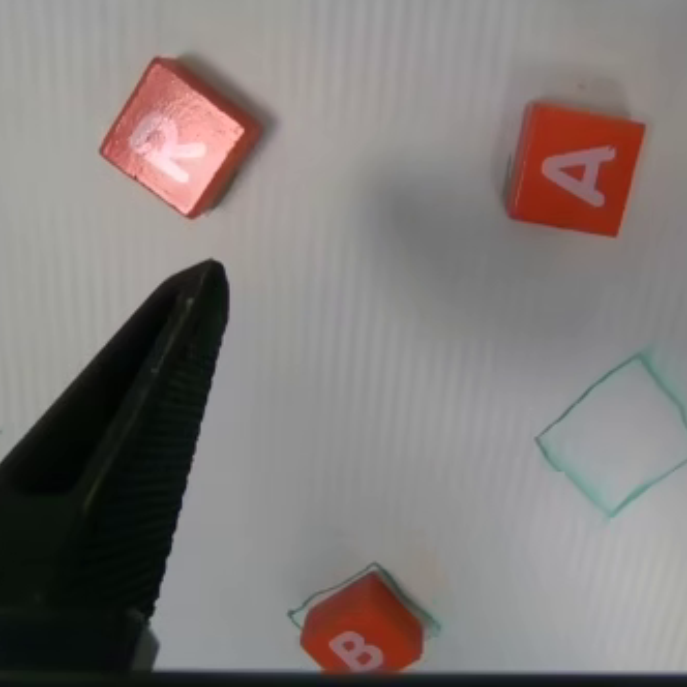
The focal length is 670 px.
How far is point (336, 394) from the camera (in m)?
0.21
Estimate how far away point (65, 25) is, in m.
0.17
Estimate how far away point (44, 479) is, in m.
0.08
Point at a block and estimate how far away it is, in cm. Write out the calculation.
Pixel: (181, 137)
Endpoints: (145, 188), (213, 89)
Span in the image = √((213 − 145)² + (188 − 89)²) = 120 px
Actual span ≈ 3.1 cm
Depth = focal length × actual span ÷ span in the image = 670 × 3.1 ÷ 120 = 17.3 cm
